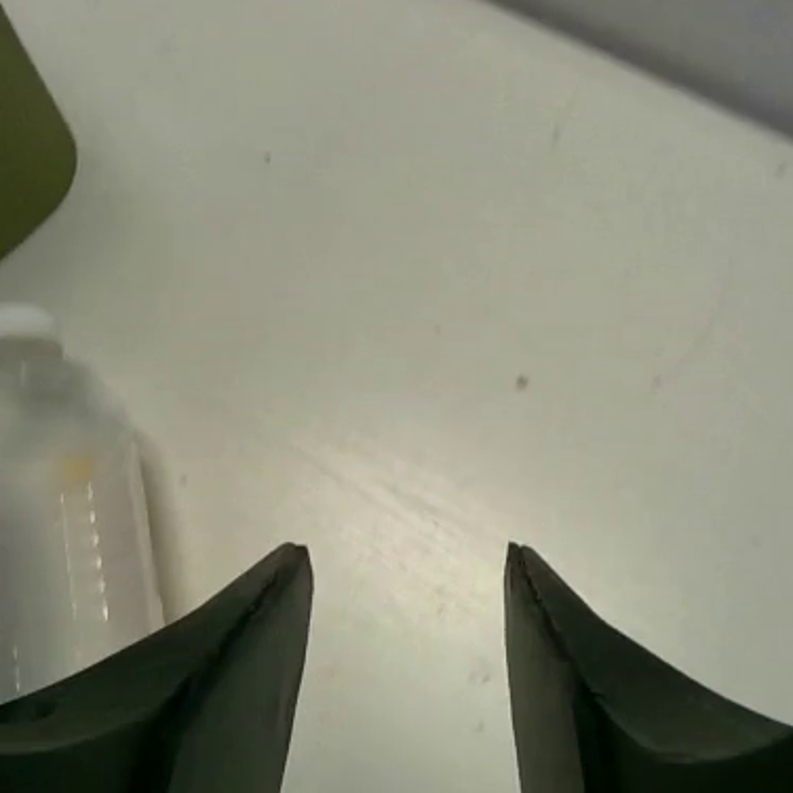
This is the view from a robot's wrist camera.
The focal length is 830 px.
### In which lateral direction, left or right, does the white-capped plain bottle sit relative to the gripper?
In the photo, the white-capped plain bottle is found to the left of the gripper.

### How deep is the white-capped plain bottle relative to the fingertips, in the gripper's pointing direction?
Along where the gripper points, the separation between its tips and the white-capped plain bottle is 13.7 cm.

